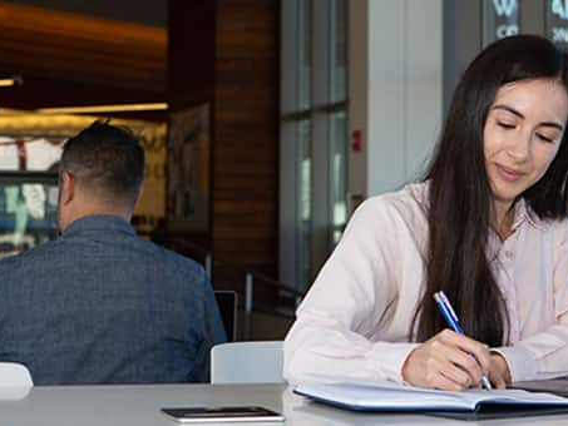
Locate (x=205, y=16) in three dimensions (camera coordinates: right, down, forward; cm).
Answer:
(-70, -174, 1141)

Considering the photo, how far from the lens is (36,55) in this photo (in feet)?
42.9

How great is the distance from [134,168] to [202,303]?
39 centimetres

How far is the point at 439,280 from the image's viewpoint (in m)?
2.20

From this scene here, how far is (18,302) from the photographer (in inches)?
102

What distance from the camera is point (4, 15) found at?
12457 millimetres

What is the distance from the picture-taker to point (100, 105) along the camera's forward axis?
55.8 ft

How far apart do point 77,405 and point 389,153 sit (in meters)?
5.87

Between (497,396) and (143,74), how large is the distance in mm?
12826

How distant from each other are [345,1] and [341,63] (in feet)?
1.62

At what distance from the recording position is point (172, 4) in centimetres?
1212

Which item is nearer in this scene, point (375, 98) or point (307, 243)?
point (375, 98)

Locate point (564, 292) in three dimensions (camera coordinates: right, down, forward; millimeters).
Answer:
(513, 145, 2355)

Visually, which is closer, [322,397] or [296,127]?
[322,397]

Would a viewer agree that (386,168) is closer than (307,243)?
Yes

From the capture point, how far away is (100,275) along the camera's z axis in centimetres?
265

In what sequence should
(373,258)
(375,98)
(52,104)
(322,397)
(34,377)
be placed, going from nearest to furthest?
(322,397), (373,258), (34,377), (375,98), (52,104)

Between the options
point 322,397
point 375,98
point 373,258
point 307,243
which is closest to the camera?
point 322,397

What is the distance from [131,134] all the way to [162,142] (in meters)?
13.9

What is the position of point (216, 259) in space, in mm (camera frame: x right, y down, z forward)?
(-559, 388, 10620)

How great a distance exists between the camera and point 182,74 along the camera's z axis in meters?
12.0

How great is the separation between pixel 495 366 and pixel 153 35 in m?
12.1

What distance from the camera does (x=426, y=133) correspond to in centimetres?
744
